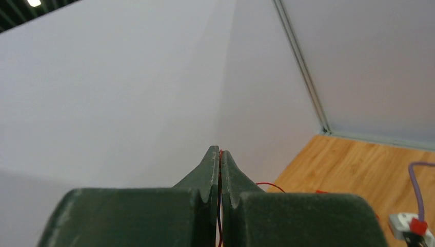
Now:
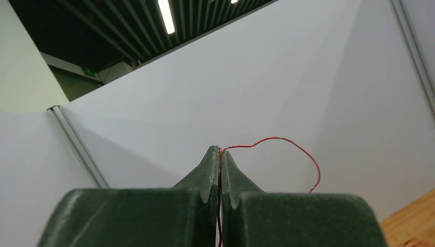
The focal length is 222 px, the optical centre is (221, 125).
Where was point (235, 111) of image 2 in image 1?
[127, 95]
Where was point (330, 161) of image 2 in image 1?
[232, 132]
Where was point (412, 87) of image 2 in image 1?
[289, 58]
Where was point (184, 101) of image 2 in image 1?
[56, 88]
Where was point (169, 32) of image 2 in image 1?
[32, 5]
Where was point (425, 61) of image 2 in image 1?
[295, 35]
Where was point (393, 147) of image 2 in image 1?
[280, 112]
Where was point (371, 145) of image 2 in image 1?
[264, 113]
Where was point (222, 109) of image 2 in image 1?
[110, 94]
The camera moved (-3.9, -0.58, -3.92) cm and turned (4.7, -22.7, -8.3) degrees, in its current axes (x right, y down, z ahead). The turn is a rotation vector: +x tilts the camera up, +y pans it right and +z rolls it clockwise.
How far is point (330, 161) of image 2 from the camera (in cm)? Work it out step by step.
In image 1: (232, 132)
Lens distortion: small
Corrected for the turn = (232, 132) rotated by (-4.7, 22.7, 8.3) degrees = (324, 161)
Parallax in x = 324 - 330 = -6 px, too small to triangulate
Depth ≈ 82.1 cm
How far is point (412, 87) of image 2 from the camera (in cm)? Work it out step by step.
In image 1: (289, 58)
Lens distortion: small
Corrected for the turn = (289, 58) rotated by (-4.7, 22.7, 8.3) degrees = (413, 84)
Parallax in y = 84 - 87 = -3 px, too small to triangulate
Depth ≈ 84.0 cm
